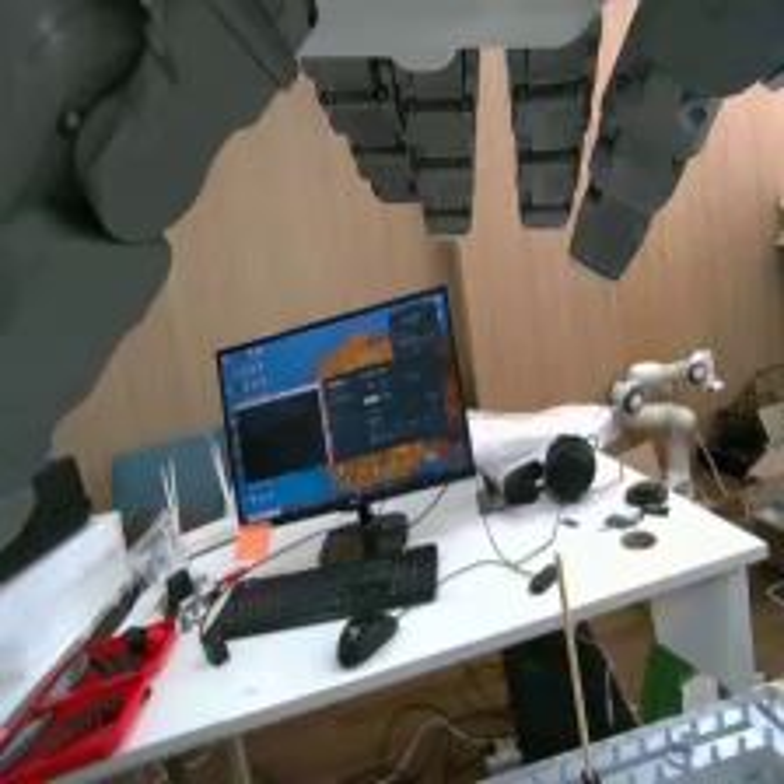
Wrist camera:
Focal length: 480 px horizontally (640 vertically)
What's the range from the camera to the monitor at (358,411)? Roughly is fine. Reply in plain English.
Looking through the camera, the monitor at (358,411) is about 42 inches away.
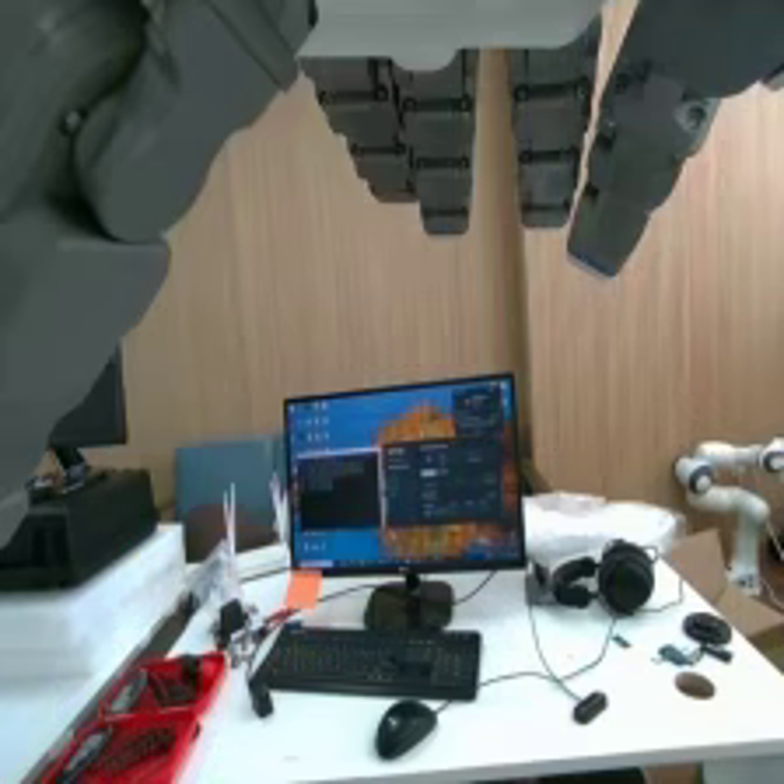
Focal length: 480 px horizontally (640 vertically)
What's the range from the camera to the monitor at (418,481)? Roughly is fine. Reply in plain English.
Looking through the camera, the monitor at (418,481) is about 43 inches away.
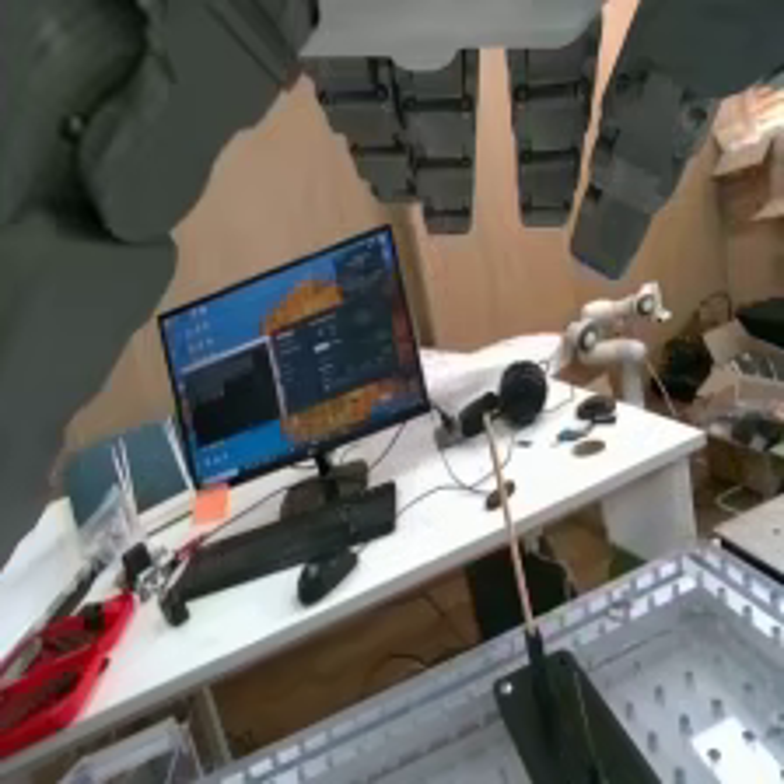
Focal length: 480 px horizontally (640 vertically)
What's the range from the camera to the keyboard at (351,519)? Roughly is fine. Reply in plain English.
Looking through the camera, the keyboard at (351,519) is about 36 inches away.
